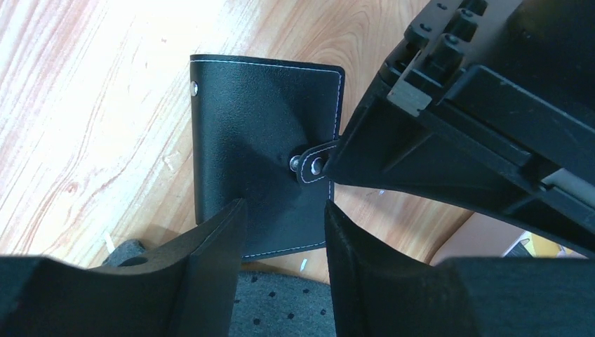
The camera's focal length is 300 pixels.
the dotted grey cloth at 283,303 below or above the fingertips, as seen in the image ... below
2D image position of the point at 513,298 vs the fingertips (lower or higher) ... lower
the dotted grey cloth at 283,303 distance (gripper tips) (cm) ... 8.2
